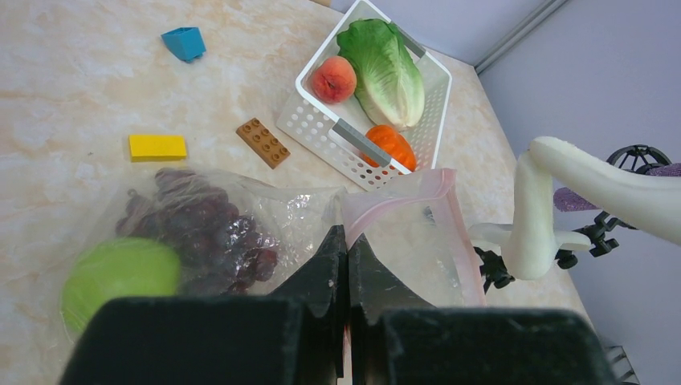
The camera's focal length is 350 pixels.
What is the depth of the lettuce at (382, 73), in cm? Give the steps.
Real size ≈ 18.0 cm
Edges: (355, 20), (409, 127)
Apparent size = √((409 - 355)² + (127 - 20)²) = 120 px
Depth = focal length × real size / apparent size = 350 × 18.0 / 120 = 52.5 cm
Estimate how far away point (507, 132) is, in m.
0.88
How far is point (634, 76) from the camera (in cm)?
66.9
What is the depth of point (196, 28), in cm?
41.5
